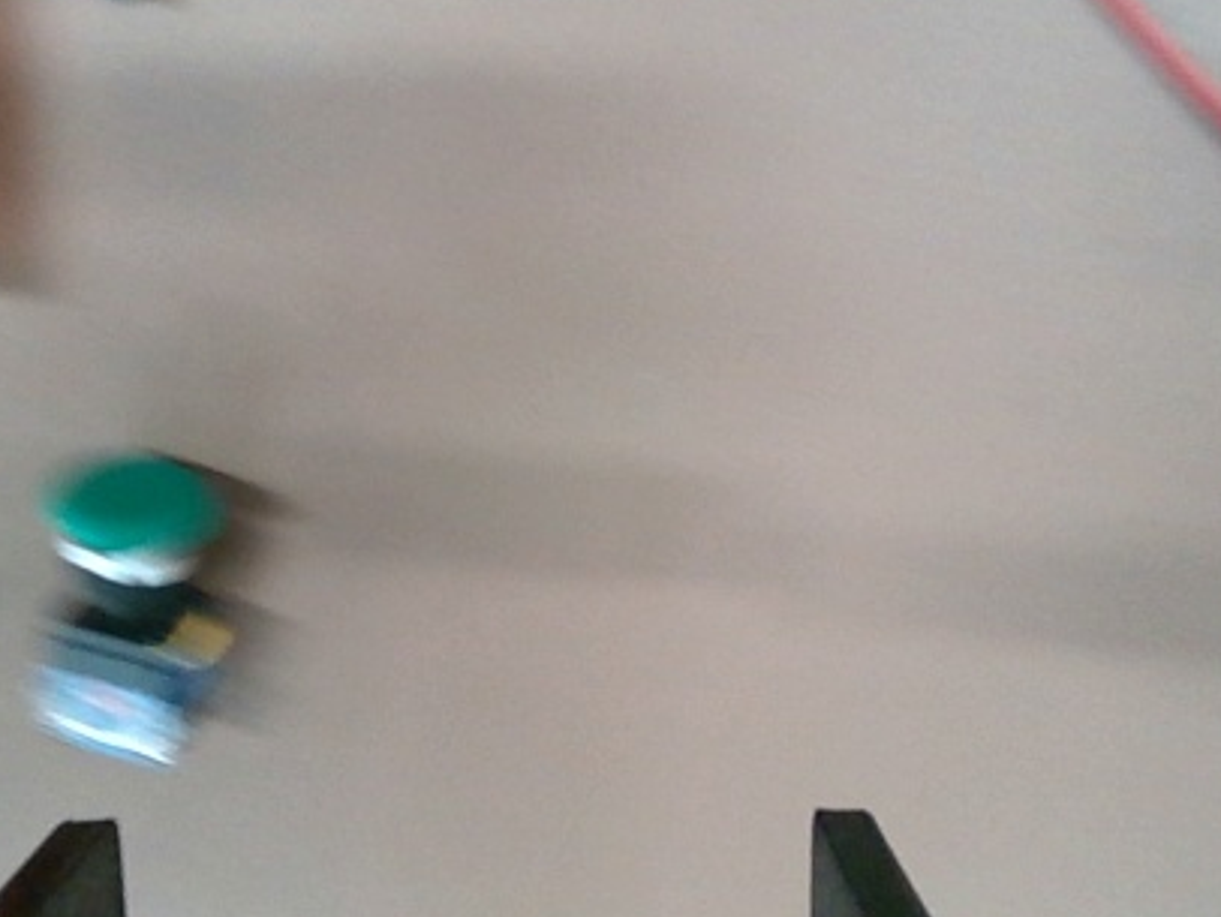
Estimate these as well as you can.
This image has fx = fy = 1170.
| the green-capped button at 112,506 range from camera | 287 mm |
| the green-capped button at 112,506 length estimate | 42 mm |
